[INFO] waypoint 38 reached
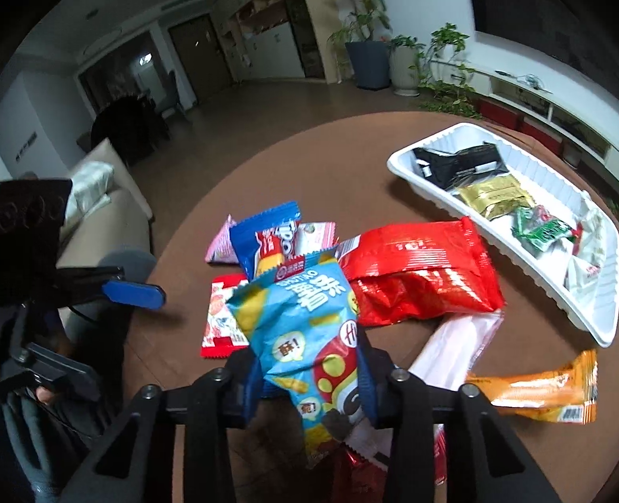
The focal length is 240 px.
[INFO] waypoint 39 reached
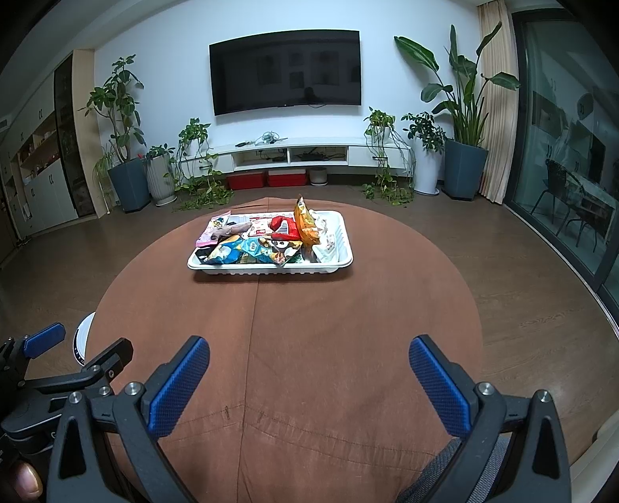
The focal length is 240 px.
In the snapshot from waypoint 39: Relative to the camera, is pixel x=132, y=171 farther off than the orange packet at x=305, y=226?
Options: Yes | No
Yes
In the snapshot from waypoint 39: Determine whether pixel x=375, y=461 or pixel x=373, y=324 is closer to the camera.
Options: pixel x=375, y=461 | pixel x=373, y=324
pixel x=375, y=461
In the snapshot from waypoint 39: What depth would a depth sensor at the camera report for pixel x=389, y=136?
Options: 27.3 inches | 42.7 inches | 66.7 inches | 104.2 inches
66.7 inches
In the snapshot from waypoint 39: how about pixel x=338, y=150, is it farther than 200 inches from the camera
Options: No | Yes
No
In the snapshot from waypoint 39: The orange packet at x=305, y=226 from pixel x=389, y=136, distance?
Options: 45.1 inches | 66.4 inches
66.4 inches
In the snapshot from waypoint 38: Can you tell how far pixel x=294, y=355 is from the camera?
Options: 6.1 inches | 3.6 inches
3.6 inches
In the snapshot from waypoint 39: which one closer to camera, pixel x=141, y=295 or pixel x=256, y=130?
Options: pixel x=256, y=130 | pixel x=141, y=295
pixel x=141, y=295
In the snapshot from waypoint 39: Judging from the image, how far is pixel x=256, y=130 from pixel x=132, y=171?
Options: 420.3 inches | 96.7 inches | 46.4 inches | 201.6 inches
46.4 inches
